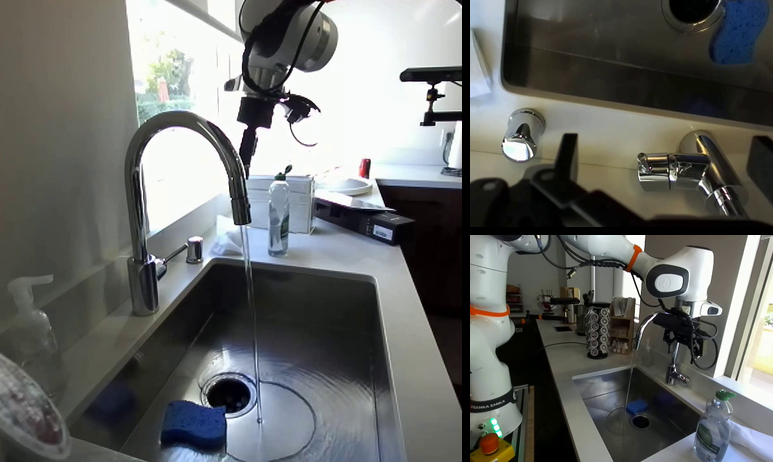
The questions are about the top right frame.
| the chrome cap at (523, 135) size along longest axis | 70mm |
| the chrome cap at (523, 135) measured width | 41mm |
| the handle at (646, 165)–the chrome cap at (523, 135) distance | 151mm |
